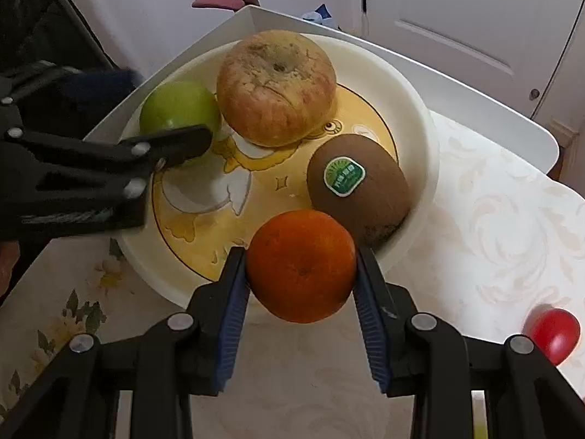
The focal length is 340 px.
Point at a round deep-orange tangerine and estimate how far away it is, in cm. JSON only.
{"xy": [302, 264], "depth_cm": 10.1}
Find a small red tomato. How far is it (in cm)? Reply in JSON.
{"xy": [551, 333], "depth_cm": 11.9}
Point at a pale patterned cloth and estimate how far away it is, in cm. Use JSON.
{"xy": [516, 226], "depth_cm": 17.2}
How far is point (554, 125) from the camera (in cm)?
96.8
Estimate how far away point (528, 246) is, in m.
0.165
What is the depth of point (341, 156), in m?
0.166
